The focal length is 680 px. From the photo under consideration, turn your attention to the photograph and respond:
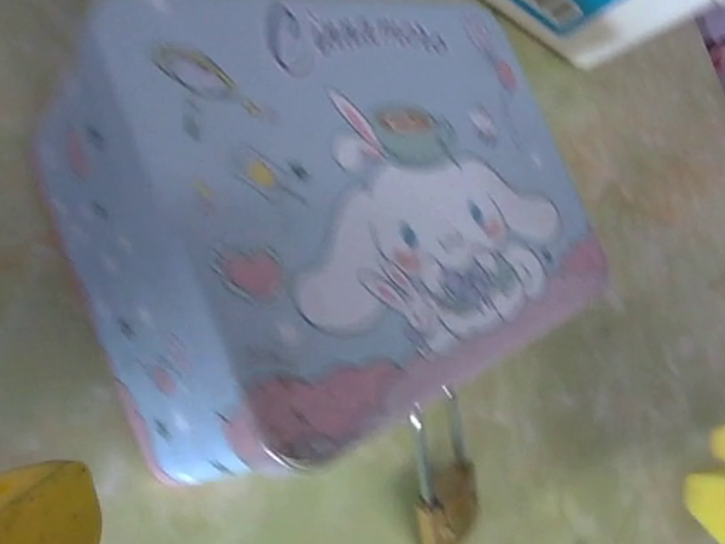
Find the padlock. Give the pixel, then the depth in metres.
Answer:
(444,506), 0.252 metres

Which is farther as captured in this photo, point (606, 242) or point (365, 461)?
point (606, 242)

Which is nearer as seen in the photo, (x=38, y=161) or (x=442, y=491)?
(x=38, y=161)

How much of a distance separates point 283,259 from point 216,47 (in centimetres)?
6.2

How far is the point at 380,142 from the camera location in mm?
213

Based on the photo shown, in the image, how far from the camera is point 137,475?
0.701 feet

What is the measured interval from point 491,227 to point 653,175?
1.043 ft

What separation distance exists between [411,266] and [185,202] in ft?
0.23

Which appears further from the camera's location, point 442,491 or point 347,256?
point 442,491

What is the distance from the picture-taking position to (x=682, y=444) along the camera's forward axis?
400 mm

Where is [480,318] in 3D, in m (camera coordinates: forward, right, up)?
(0.216, 0.038, -0.015)

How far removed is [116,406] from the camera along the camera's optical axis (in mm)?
217

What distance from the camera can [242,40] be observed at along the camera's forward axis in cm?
19.2

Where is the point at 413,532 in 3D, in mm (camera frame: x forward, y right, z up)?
(266, 20, -101)

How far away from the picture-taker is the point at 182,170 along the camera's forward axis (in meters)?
0.17

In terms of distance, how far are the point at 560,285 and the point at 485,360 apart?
0.06m

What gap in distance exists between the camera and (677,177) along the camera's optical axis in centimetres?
51.7

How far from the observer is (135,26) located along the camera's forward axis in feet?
0.57
